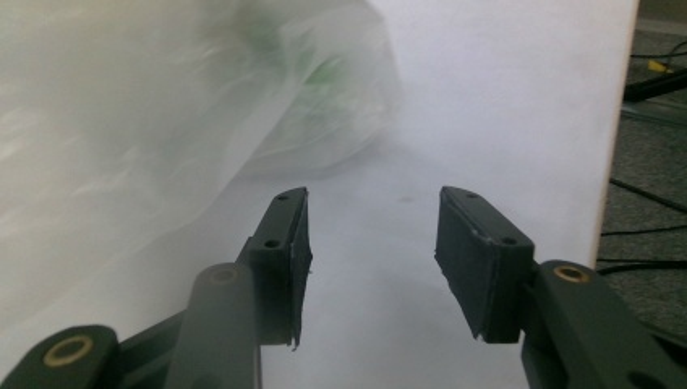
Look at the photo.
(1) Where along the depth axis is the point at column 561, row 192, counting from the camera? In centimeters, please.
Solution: 15.6
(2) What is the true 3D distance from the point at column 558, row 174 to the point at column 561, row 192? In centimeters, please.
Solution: 1.0
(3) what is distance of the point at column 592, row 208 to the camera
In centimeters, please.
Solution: 15.1
